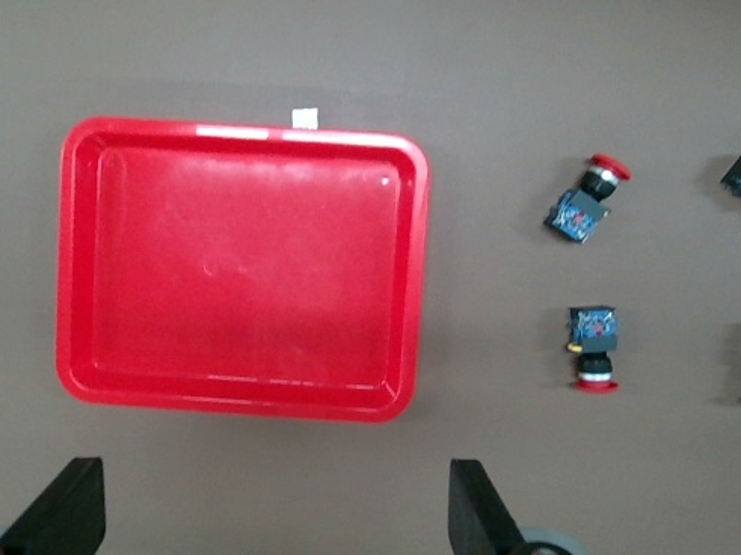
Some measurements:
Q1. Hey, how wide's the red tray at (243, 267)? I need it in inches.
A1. 13.2 in

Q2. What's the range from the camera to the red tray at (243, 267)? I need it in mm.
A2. 562 mm

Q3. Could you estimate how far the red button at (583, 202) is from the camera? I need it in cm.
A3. 53.1 cm

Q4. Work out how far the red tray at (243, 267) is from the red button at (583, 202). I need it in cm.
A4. 32.0 cm

